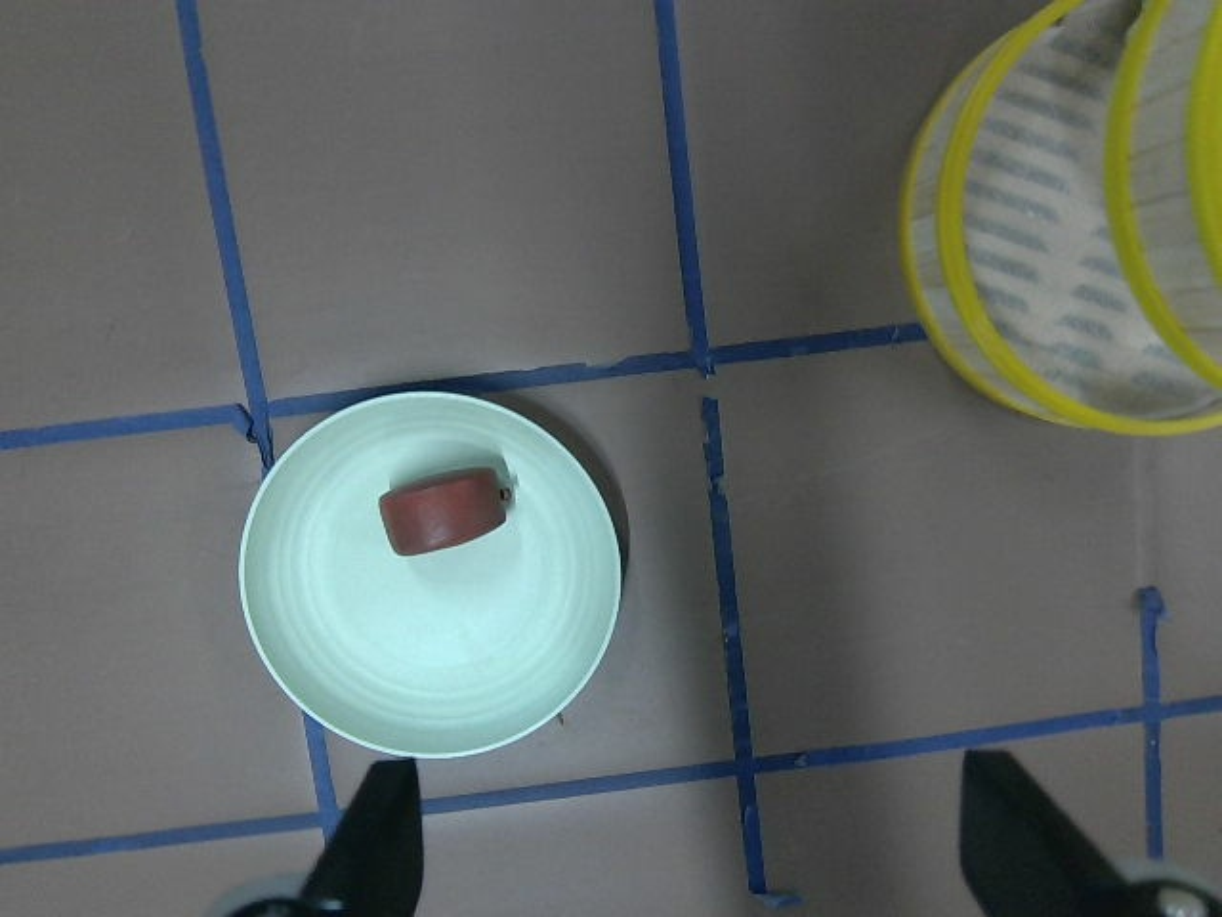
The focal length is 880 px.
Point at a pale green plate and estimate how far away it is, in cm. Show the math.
Location: (443, 654)
Edge pixels: (296, 442), (562, 708)
Apparent span = sqrt((562 - 296)**2 + (708 - 442)**2) = 376 px
Real span ~ 20.1 cm
Distance = focal length * real span / apparent span = 880 * 20.1 / 376 = 47.0 cm
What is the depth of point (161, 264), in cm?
46.7
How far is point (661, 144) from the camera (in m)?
0.47
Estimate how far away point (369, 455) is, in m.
0.48
